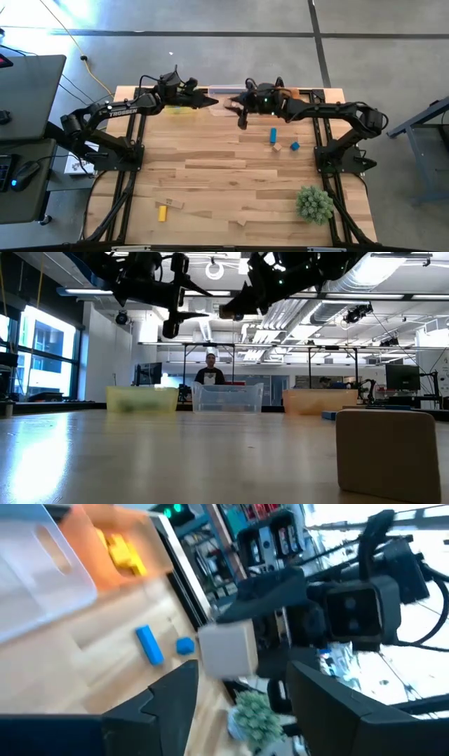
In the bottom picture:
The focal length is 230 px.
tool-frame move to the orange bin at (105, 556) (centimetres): left by 18.5, up by 4.8, forward by 24.6
